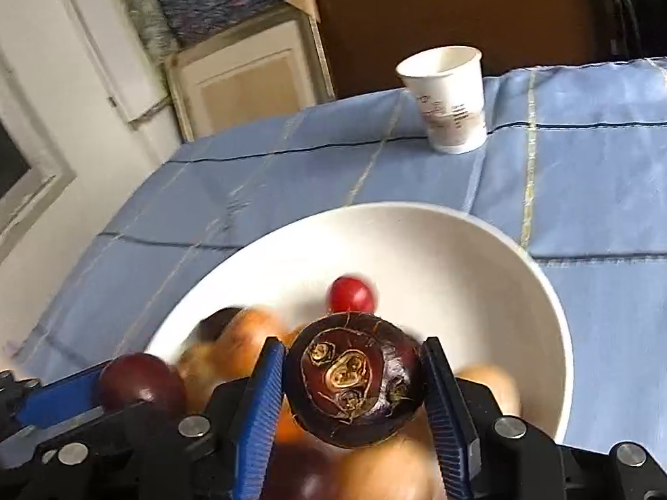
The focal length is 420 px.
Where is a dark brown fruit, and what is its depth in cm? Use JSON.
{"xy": [353, 372], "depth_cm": 10.6}
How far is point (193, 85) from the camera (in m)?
1.369
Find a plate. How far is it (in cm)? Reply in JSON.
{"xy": [451, 278], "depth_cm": 24.8}
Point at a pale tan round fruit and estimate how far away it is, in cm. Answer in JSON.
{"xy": [383, 482], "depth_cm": 14.7}
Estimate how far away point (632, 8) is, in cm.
72.9
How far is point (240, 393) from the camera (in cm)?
9.3
